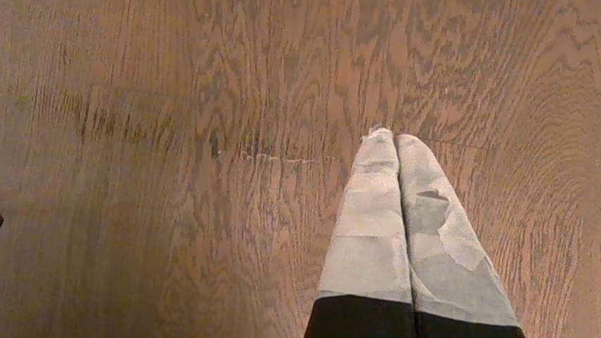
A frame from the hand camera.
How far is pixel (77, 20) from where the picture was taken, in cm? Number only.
59.9
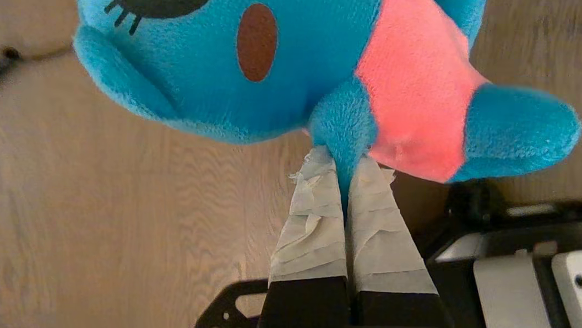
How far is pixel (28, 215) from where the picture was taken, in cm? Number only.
71.7
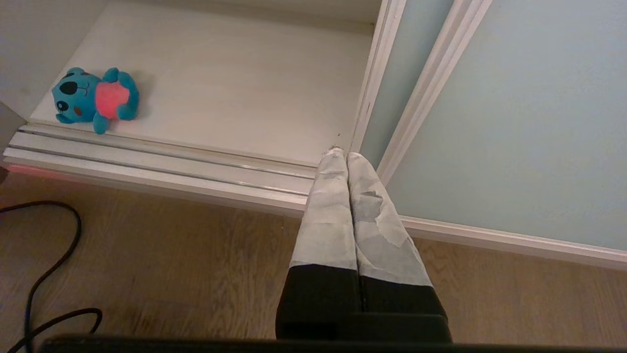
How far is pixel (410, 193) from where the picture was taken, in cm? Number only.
55.9
